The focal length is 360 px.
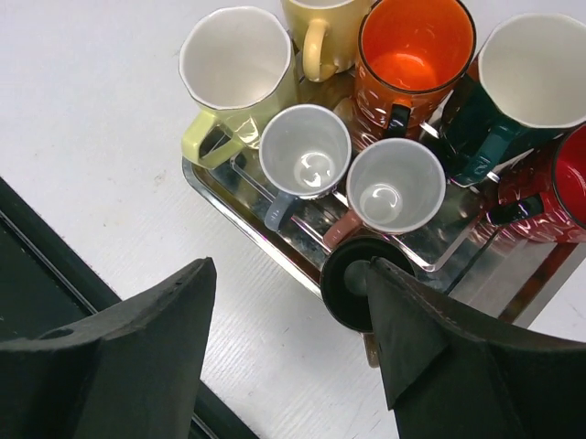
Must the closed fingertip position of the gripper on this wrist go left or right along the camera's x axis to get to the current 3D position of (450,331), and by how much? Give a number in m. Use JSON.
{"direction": "right", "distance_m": 0.033}

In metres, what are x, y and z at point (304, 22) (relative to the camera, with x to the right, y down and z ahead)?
(0.008, -0.156, 0.273)

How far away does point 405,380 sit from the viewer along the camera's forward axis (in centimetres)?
9.9

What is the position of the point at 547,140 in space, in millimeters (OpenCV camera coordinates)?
(177, -59, 248)

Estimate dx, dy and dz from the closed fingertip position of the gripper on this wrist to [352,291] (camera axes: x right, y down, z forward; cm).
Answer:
(4.3, 3.0, 10.2)

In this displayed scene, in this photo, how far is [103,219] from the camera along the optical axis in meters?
0.36

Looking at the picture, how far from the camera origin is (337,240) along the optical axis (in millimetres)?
269

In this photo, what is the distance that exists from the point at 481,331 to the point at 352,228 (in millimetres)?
195

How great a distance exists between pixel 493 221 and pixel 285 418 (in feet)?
0.80

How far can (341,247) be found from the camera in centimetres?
24.6

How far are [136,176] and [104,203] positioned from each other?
0.143ft

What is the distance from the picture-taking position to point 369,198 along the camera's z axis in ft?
1.08

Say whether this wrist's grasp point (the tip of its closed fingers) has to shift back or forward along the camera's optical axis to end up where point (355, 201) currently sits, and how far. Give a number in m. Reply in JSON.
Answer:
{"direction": "forward", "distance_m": 0.126}

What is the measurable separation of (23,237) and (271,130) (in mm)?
307

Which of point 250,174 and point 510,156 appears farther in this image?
point 250,174

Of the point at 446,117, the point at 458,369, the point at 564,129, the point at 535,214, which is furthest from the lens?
the point at 446,117

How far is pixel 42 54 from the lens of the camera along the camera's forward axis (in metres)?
0.40

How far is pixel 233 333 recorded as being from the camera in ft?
1.10

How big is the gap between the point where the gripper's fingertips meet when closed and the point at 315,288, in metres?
0.19

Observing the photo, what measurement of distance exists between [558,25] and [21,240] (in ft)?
1.67

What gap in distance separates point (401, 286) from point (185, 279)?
0.07 m

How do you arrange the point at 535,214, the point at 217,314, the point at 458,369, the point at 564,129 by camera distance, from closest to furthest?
the point at 458,369 < the point at 564,129 < the point at 535,214 < the point at 217,314

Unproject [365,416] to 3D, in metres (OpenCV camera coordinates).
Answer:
(0.064, 0.171, 0.315)

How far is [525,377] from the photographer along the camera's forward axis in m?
0.05

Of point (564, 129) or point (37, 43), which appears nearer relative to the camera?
point (564, 129)

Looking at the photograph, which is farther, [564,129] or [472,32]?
[472,32]

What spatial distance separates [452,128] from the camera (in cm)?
29.1
